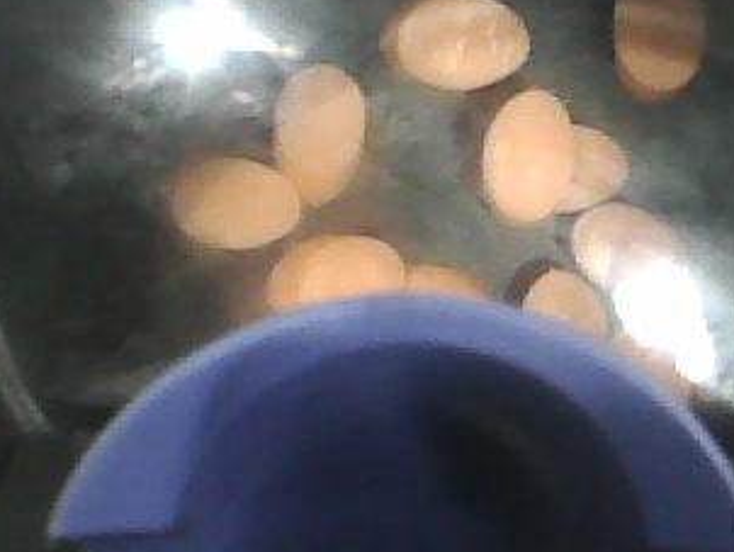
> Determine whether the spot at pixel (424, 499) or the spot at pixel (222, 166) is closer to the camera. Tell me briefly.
The spot at pixel (424, 499) is nearer.
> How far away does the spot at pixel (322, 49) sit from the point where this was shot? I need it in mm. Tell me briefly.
Roughly 217 mm.
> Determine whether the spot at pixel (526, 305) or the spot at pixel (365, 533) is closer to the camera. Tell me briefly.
The closer one is the spot at pixel (365, 533).
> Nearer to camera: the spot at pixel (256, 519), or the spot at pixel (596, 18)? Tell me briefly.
Closer: the spot at pixel (256, 519)
